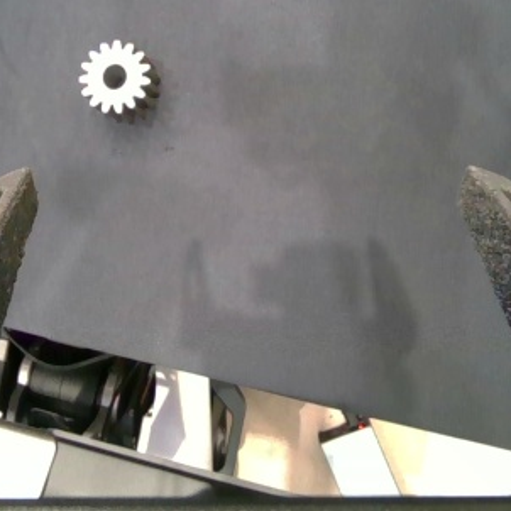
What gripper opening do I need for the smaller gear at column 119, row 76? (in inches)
1.7
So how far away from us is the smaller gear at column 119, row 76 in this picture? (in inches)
12.6
